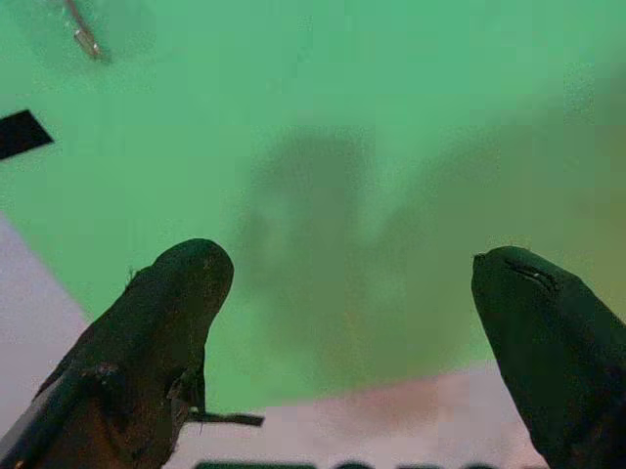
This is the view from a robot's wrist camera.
The surface at column 51, row 190 appears at a camera distance of 7.6 in.
Out of the surface at column 29, row 242 and the surface at column 441, row 406, the one further from the camera is the surface at column 441, row 406.
The segment joining the surface at column 441, row 406 and the surface at column 51, row 190 has a length of 13.0 in.
The distance separating the surface at column 544, row 68 and the surface at column 546, row 26 is roughly 0.7 in.
The surface at column 544, row 68 is at a depth of 7.2 in.
The distance from the camera to the surface at column 546, row 26 is 6.8 in.
